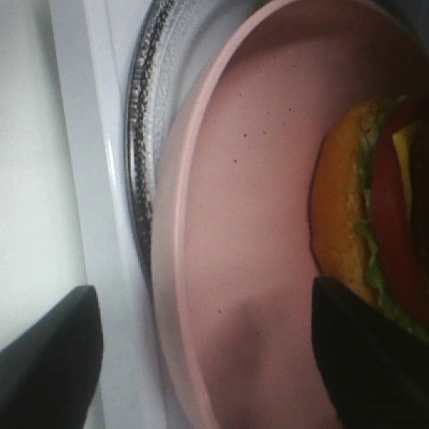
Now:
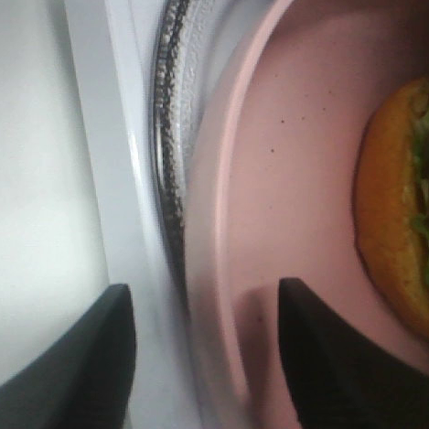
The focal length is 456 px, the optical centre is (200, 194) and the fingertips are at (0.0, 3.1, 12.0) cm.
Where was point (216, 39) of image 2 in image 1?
[187, 60]
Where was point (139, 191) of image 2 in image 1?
[114, 195]
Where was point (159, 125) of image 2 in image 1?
[132, 137]
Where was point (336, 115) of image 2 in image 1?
[295, 130]
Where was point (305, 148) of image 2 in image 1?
[265, 159]
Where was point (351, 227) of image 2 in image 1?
[307, 231]
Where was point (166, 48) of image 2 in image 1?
[140, 70]
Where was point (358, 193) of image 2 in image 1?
[312, 200]
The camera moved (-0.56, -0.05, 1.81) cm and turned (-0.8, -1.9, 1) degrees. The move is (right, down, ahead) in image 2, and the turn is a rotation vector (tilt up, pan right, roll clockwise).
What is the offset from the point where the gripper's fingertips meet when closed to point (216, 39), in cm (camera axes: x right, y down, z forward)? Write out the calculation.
In image 1: (187, 60)
Lens distortion: small
Without the rotation = (187, 60) rotated by (0.8, 1.9, -1) degrees = (200, 53)
Parallax in x = 200 - 216 = -16 px
Pixels from centre = 200 - 200 = 0 px
Depth = (focal length · move right - pixels from centre · move ahead) / parallax = (456 · (-0.56) - 0 · 1.81) / (-16) = (-255.36 - 0) / (-16) = -255.36 / (-16) = 16.0 cm
Right of the camera = (x - centre x) · depth / focal length = (216 - 200) · 16.0 / 456 = 0.6 cm
Down from the camera = (y - centre y) · depth / focal length = (39 - 194) · 16.0 / 456 = -5.4 cm
From the fingertips = (right, down, depth) - fingertips = (0.6, -5.4, 16.0) - (0.0, 3.1, 12.0) = (0.6, -8.5, 4.0) cm
Would closing now pinch that exact spot? no
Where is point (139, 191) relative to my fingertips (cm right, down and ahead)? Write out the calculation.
In image 1: (114, 195)
Lens distortion: small
Without the rotation = (114, 195) rotated by (0.8, 1.9, -1) degrees = (130, 190)
Parallax in x = 130 - 139 = -9 px, too small to triangulate
Estimated depth ≈ 13.0 cm
Right of the camera = (x - centre x) · depth / focal length = (139 - 200) · 13.0 / 456 = -1.7 cm
Down from the camera = (y - centre y) · depth / focal length = (191 - 194) · 13.0 / 456 = -0.1 cm
From the fingertips = (right, down, depth) - fingertips = (-1.7, -0.1, 13.0) - (0.0, 3.1, 12.0) = (-1.7, -3.2, 1.0) cm
Would closing now pinch that exact spot? no
